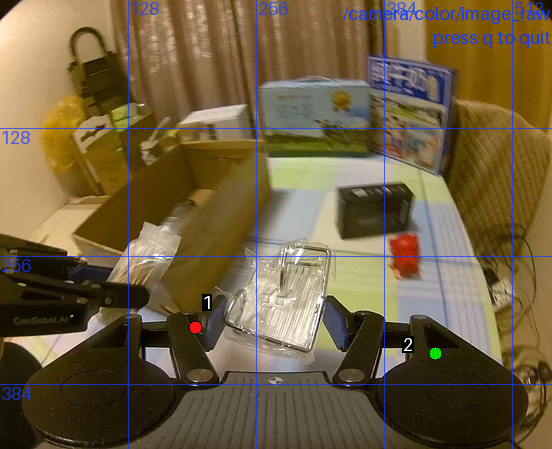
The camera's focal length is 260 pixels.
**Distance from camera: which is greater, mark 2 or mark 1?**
Mark 1.

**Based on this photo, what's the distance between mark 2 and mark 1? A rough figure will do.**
85 mm.

